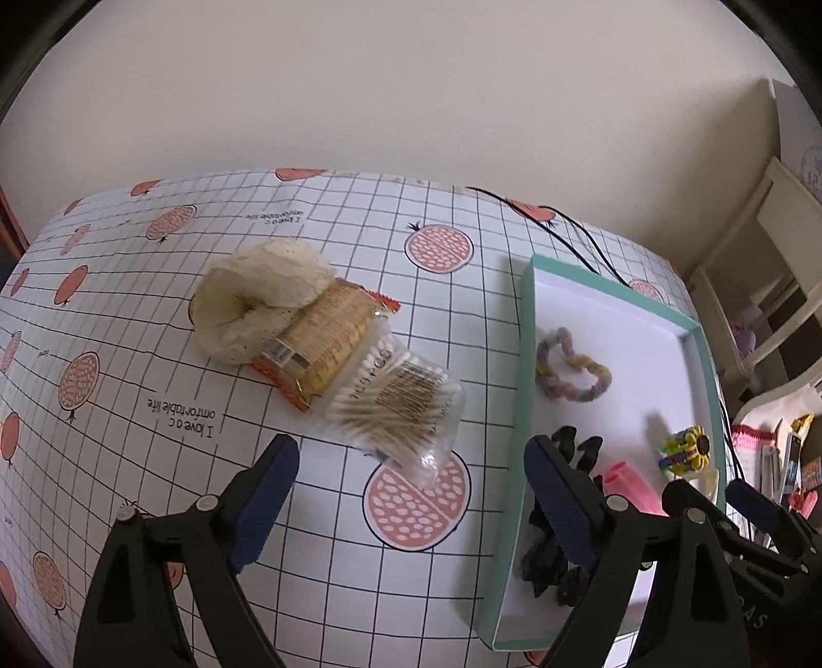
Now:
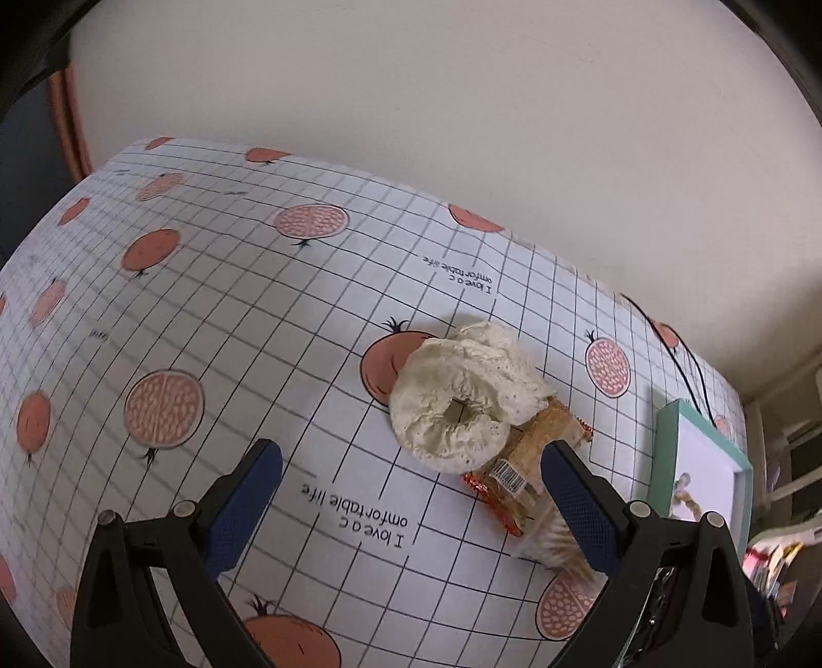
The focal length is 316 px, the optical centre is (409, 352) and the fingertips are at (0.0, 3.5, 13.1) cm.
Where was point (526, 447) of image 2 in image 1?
[298, 323]
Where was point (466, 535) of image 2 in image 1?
[265, 421]
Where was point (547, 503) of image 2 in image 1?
[331, 377]
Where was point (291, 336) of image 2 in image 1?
[148, 303]
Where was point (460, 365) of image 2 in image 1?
[230, 274]
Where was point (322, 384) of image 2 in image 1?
[163, 326]
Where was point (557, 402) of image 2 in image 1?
[341, 280]
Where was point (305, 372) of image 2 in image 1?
[154, 323]
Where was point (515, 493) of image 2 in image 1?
[282, 363]
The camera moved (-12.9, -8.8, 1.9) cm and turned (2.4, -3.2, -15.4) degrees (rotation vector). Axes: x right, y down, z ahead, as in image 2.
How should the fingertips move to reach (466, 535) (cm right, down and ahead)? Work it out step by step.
In image 1: (265, 421)
Lens distortion: too large to triangulate
Depth by eye: about 17.2 cm
Right of the camera: about 3.6 cm
Down from the camera: about 11.5 cm
From the fingertips = (right, down, depth) - fingertips = (3.6, 11.5, 17.2) - (0.0, 3.5, 13.1) = (3.6, 8.0, 4.1) cm
Between the fingers? no
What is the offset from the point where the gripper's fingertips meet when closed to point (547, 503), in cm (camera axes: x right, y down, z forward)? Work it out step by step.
In image 1: (331, 377)
Lens distortion: too large to triangulate
Depth by eye: about 17.3 cm
Right of the camera: about 8.9 cm
Down from the camera: about 9.7 cm
From the fingertips = (right, down, depth) - fingertips = (8.9, 9.7, 17.3) - (0.0, 3.5, 13.1) = (8.9, 6.2, 4.2) cm
Between the fingers? no
